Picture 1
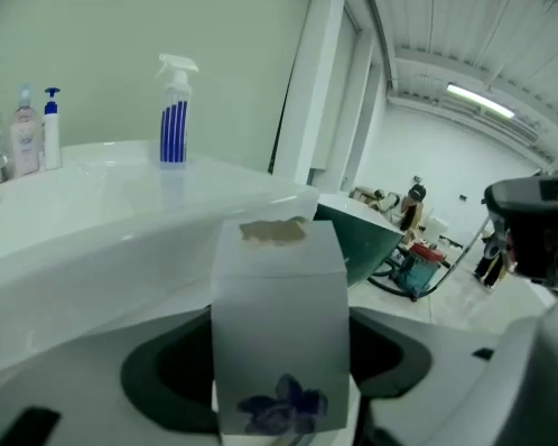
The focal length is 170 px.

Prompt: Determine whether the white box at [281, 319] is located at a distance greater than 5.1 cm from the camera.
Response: Yes.

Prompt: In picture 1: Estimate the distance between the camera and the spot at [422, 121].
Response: 243.1 cm.

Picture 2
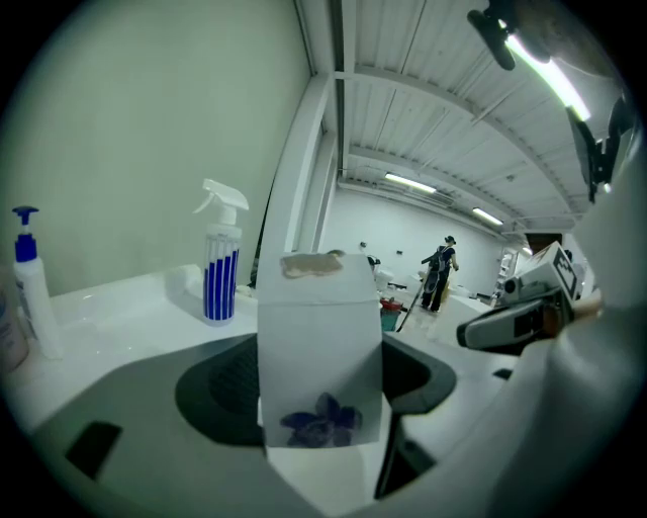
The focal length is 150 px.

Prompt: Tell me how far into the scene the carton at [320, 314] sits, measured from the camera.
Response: 7.2 cm.

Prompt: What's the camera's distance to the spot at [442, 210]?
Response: 330.5 cm.

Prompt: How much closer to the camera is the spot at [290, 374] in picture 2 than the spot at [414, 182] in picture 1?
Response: 278.5 cm.

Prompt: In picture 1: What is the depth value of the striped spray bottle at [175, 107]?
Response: 27.2 cm.

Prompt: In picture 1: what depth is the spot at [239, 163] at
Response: 97.3 cm.

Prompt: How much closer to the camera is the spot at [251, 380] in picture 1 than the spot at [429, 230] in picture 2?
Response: 361.8 cm.

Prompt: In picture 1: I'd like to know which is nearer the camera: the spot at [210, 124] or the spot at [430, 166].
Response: The spot at [210, 124].

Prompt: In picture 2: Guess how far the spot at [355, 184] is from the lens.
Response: 359.9 cm.

